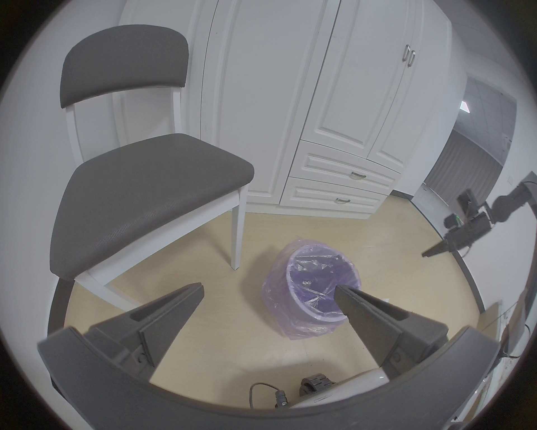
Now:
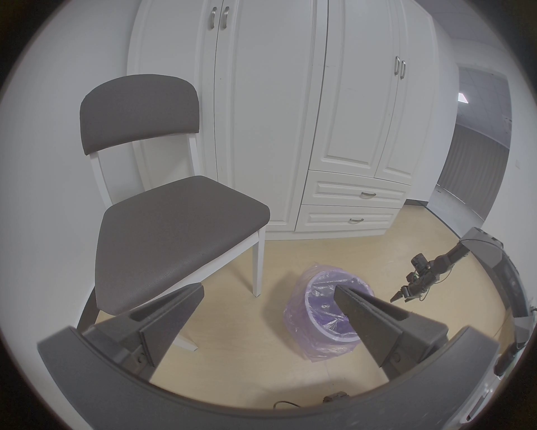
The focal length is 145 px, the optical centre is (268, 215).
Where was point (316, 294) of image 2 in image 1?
[299, 268]
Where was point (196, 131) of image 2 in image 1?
[182, 85]
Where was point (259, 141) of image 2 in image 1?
[250, 102]
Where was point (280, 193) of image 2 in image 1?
[267, 162]
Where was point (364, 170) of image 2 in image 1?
[357, 149]
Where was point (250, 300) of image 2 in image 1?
[228, 273]
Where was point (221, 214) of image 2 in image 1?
[198, 167]
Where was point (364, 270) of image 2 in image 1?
[346, 251]
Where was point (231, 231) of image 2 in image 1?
[206, 184]
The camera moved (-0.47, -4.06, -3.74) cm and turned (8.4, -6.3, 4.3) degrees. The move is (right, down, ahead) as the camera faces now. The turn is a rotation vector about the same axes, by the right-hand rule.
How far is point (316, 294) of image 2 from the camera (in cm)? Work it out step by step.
In image 1: (299, 268)
Lens distortion: too large to triangulate
Depth ≈ 37.3 cm
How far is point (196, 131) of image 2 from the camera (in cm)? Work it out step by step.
In image 1: (182, 85)
Lens distortion: too large to triangulate
Depth ≈ 44.7 cm
